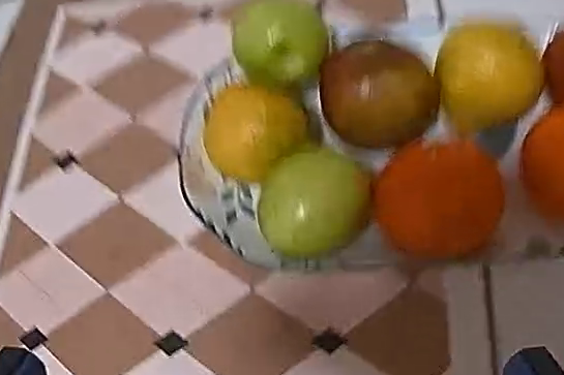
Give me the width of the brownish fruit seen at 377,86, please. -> The span of the brownish fruit seen at 377,86 from edge to edge is 64 millimetres.
